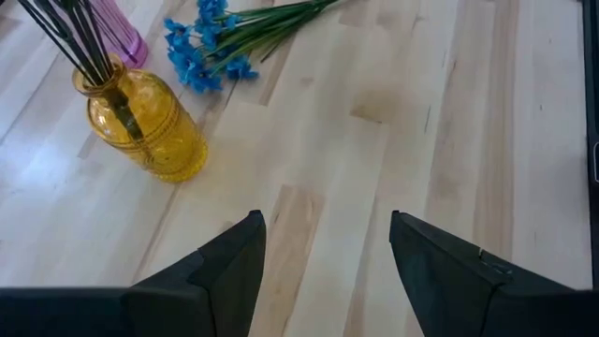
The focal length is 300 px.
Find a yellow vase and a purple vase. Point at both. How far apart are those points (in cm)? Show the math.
Yellow vase: pixel (140, 120), depth ≈ 22.3 cm
Purple vase: pixel (124, 41), depth ≈ 33.4 cm
Difference in the image plane ≈ 13.2 cm
Depth difference = 33.4 - 22.3 = 11.1 cm
Straight-line distance = sqrt(difference in the image plane^2 + depth difference^2) = sqrt(13.2^2 + 11.1^2) = 17.2 cm
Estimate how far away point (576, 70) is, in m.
0.33
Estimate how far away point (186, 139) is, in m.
0.26
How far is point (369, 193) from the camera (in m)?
0.29
